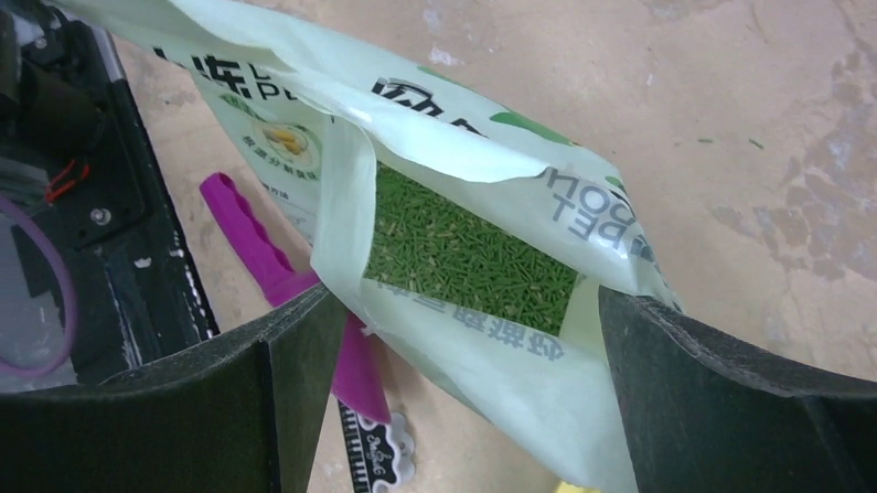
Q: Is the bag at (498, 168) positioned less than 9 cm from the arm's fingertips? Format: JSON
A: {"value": true}
